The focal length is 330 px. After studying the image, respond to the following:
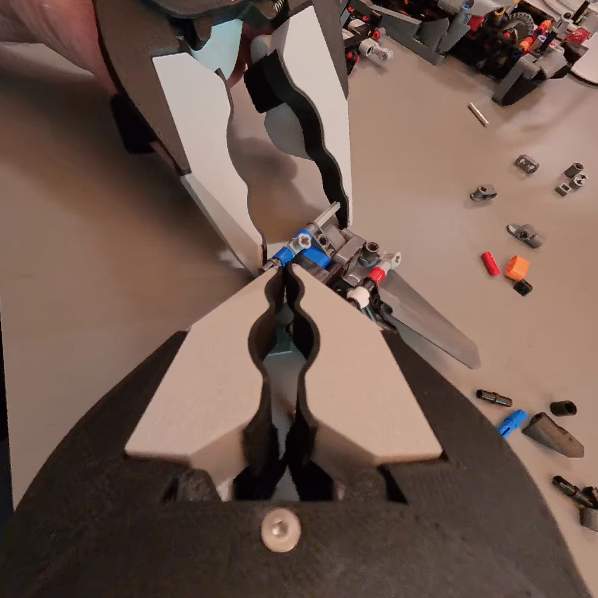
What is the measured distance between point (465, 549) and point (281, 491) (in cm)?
10.9

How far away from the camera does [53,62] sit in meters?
0.218

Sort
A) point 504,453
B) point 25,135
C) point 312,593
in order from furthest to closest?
1. point 25,135
2. point 504,453
3. point 312,593

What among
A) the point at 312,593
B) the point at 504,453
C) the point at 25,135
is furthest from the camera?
the point at 25,135

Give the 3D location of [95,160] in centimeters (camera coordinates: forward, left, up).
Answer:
(19.3, 12.2, 8.2)

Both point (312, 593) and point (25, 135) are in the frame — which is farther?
point (25, 135)

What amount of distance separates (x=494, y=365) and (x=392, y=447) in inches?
5.72

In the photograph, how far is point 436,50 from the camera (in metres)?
0.281

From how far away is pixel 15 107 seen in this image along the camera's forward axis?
0.650ft

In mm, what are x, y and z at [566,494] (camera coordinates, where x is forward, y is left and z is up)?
(161, -124, -91)

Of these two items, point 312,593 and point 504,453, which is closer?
point 312,593

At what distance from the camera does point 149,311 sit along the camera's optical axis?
0.535ft

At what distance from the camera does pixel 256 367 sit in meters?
0.082

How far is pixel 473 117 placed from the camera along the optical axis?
267 millimetres

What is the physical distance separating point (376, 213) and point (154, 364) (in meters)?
0.171

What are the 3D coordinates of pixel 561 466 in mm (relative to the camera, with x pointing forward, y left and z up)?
(167, -126, -81)

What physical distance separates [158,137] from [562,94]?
34.9 cm

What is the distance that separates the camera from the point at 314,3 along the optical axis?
0.473ft

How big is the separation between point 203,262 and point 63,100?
0.149 meters

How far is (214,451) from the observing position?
0.211 ft

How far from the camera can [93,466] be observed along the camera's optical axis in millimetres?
59

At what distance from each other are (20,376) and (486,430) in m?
0.177
